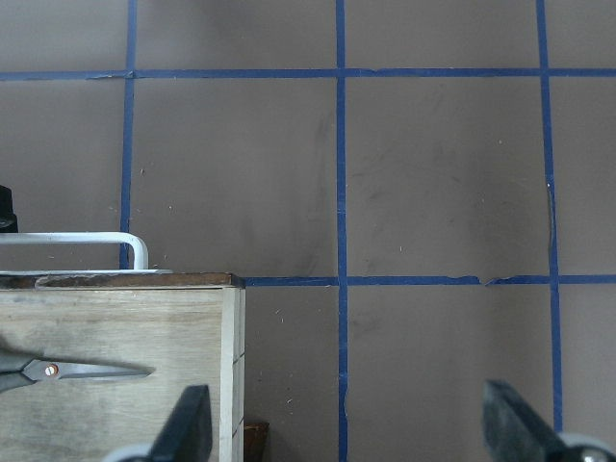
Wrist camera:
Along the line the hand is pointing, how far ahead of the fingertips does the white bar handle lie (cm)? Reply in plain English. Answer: I'd say 19.5 cm.
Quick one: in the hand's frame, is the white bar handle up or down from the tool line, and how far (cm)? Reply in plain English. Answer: Moving 3.3 cm up aligns it.
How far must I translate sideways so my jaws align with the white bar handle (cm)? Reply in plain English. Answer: It's 25.2 cm left.
